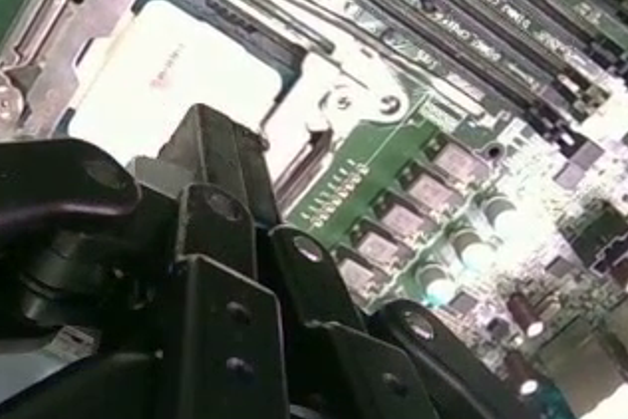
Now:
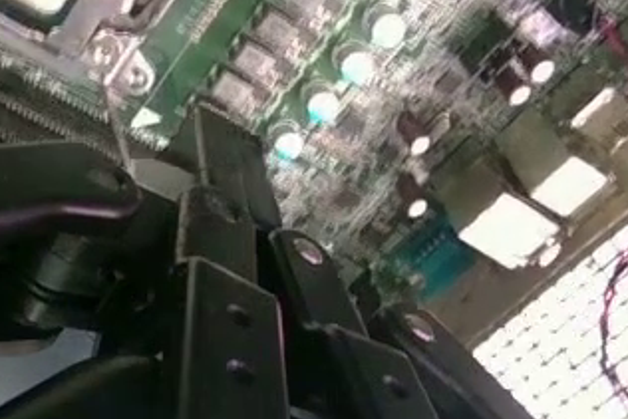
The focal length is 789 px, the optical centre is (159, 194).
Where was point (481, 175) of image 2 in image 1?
[592, 353]
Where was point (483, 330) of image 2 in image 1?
out of view
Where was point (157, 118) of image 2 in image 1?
hidden
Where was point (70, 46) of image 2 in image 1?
hidden
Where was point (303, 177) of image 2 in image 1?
hidden
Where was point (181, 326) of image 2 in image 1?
on the gripper
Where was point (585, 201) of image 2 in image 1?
out of view
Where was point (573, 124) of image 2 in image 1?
out of view
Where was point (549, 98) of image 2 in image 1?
out of view
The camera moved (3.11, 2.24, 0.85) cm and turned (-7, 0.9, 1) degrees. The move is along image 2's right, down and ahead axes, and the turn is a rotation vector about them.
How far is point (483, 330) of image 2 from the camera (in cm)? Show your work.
Match in image 1: out of view, so can't triangulate
Depth by eye ≈ 22.6 cm
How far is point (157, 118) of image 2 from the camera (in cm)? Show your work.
Match in image 1: hidden, so can't triangulate
Depth by eye ≈ 22.5 cm
